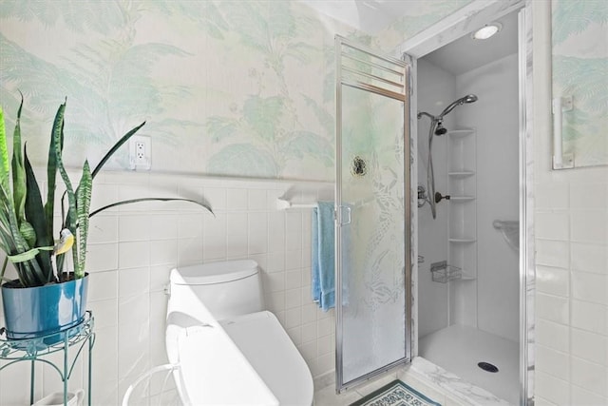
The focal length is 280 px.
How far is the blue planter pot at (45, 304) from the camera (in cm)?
76.1
